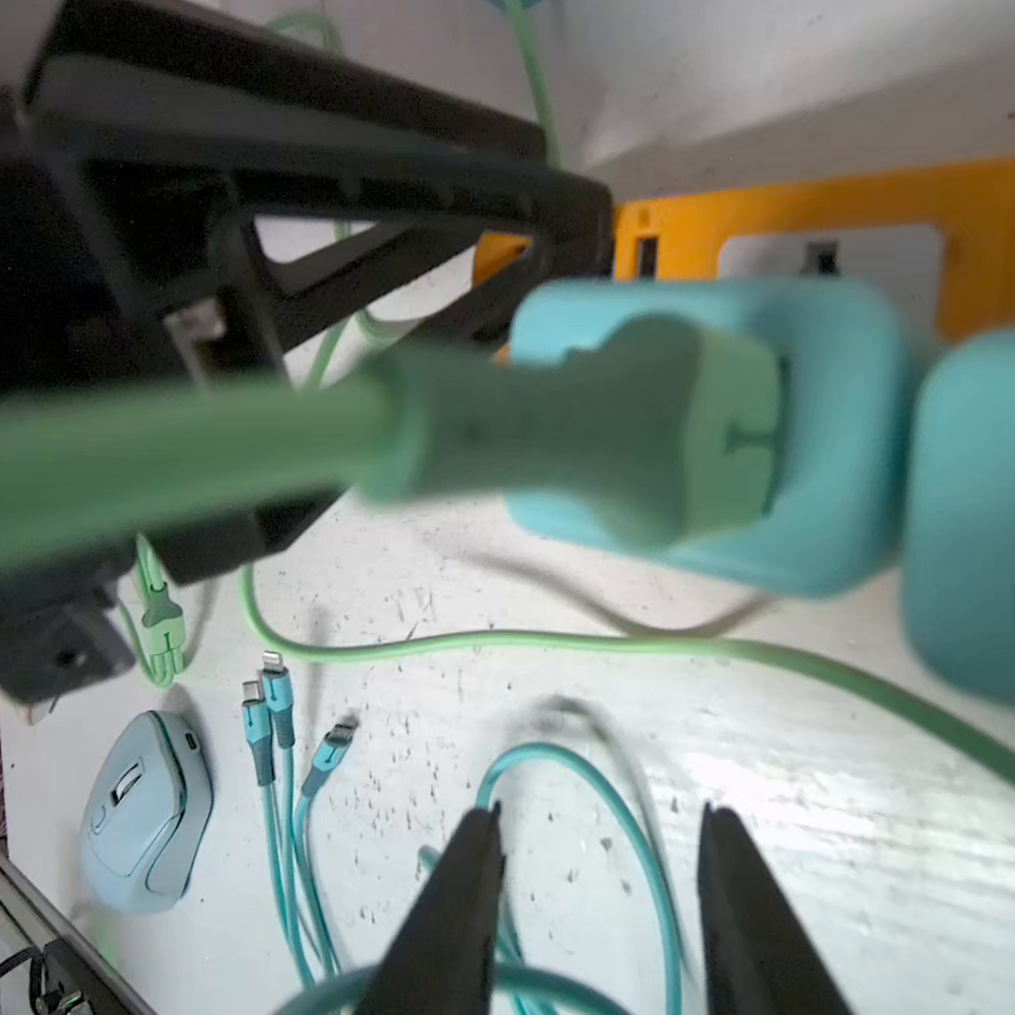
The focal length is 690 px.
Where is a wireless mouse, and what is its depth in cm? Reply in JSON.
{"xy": [146, 814], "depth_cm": 30.3}
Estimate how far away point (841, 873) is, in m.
0.135
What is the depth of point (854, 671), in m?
0.132
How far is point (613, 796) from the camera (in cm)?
16.8
